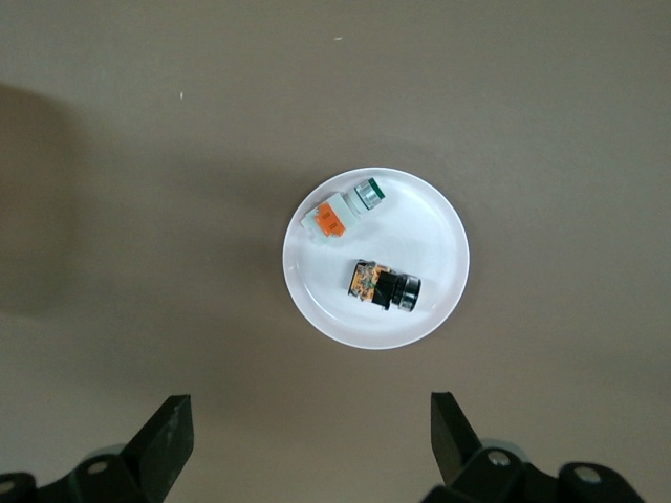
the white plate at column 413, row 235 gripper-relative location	0.089 m to the right; 0.049 m up; 0.250 m forward
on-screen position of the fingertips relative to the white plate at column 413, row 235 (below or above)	below
